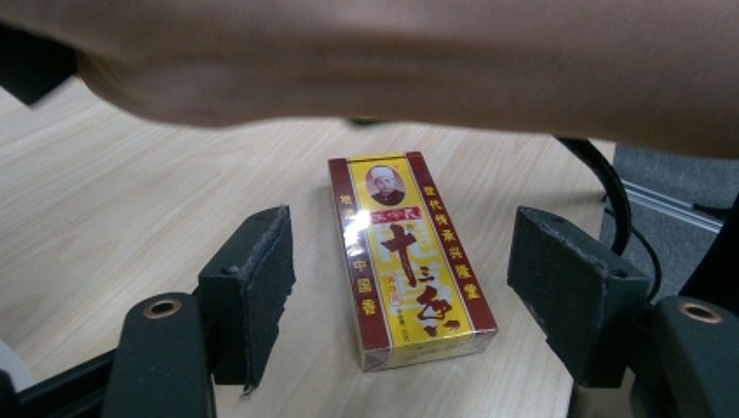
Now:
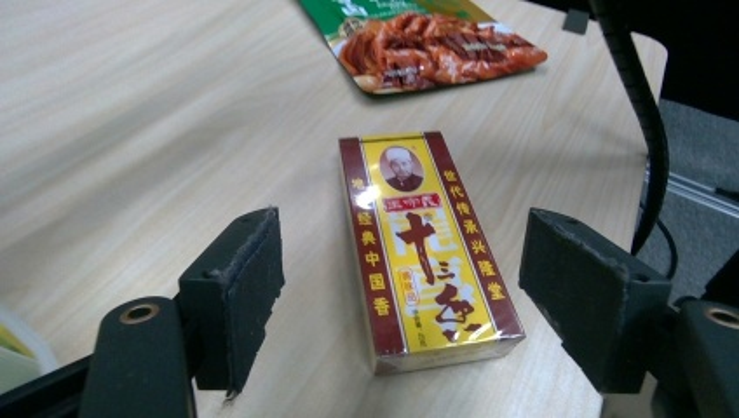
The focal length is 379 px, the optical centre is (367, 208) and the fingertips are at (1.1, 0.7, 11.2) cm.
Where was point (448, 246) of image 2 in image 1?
[428, 253]
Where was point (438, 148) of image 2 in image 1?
[418, 166]
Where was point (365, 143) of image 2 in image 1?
[352, 164]
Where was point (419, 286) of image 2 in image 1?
[402, 288]
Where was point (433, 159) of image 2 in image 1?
[413, 176]
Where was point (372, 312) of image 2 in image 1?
[360, 312]
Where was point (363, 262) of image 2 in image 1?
[351, 268]
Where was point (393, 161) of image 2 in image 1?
[377, 178]
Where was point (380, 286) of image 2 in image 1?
[367, 289]
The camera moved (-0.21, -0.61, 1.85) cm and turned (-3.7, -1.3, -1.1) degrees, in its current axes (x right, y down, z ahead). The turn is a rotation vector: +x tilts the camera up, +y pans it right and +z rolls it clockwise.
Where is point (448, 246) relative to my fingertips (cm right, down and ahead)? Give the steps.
Same point in image 1: (428, 253)
Lens distortion: small
With the camera's turn undone = (428, 253) rotated by (3.7, 1.3, 1.1) degrees = (436, 230)
Parallax in y = 230 - 246 = -16 px
Pixels from centre = 230 - 208 = 22 px
Depth = (focal length * move down - pixels from centre * move ahead) / parallax = (379 * (-0.61) - 22 * 1.85) / (-16) = (-231.19 - 40.7) / (-16) = -271.89 / (-16) = 17.0 cm
Right of the camera = (x - centre x) * depth / focal length = (448 - 367) * 17.0 / 379 = 3.6 cm
Down from the camera = (y - centre y) * depth / focal length = (246 - 208) * 17.0 / 379 = 1.7 cm
From the fingertips = (right, down, depth) - fingertips = (3.6, 1.7, 17.0) - (1.1, 0.7, 11.2) = (2.5, 1.0, 5.8) cm
Is that point where the fingertips would close? no
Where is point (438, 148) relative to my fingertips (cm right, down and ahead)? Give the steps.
Same point in image 1: (418, 166)
Lens distortion: small
With the camera's turn undone = (418, 166) rotated by (3.7, 1.3, 1.1) degrees = (428, 142)
Parallax in x = 428 - 438 = -10 px
Pixels from centre = 428 - 367 = 61 px
Depth = (focal length * move right - pixels from centre * move ahead) / parallax = (379 * (-0.21) - 61 * 1.85) / (-10) = (-79.59 - 112.85) / (-10) = -192.44 / (-10) = 19.2 cm
Right of the camera = (x - centre x) * depth / focal length = (438 - 367) * 19.2 / 379 = 3.6 cm
Down from the camera = (y - centre y) * depth / focal length = (148 - 208) * 19.2 / 379 = -3.0 cm
From the fingertips = (right, down, depth) - fingertips = (3.6, -3.0, 19.2) - (1.1, 0.7, 11.2) = (2.5, -3.7, 8.0) cm
Is that point where the fingertips would close? no
